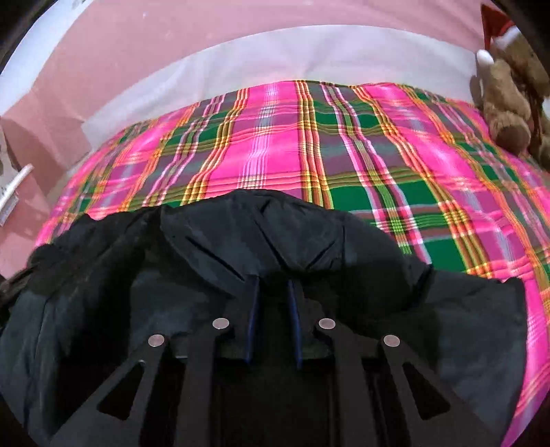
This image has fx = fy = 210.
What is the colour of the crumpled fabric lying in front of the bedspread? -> The crumpled fabric is black.
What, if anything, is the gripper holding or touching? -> Black fabric
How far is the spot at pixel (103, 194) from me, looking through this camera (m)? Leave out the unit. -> 0.299
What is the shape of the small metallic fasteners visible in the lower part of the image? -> The small metallic fasteners are round.
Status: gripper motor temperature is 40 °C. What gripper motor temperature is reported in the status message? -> 40 °C
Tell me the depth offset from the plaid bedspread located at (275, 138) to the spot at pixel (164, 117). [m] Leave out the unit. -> 0.191
